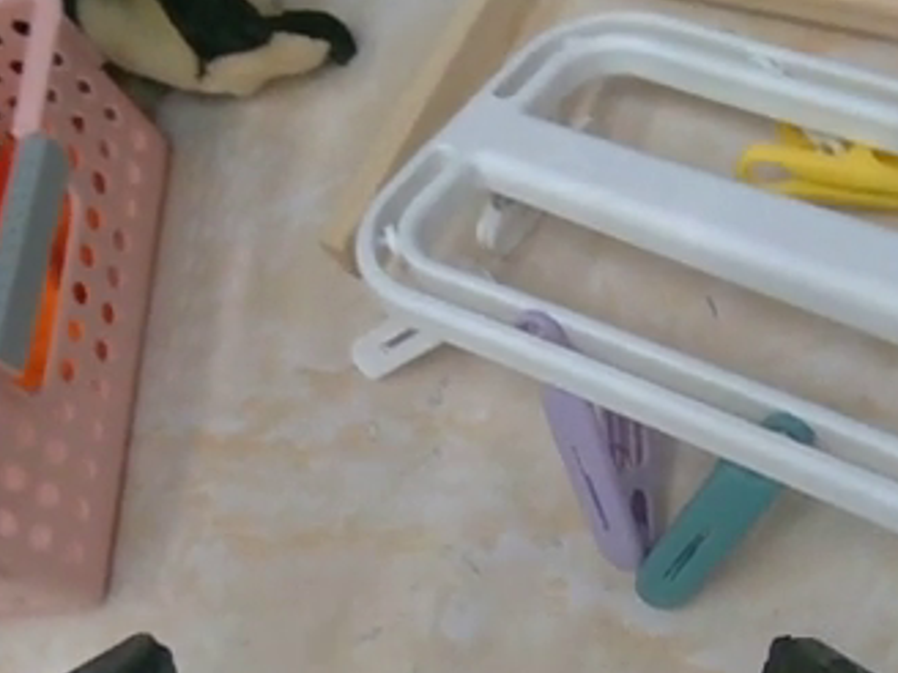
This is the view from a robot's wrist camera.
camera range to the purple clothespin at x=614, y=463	322 millimetres
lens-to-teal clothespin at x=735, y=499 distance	295 millimetres
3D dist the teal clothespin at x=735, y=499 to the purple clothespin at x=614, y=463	40 millimetres
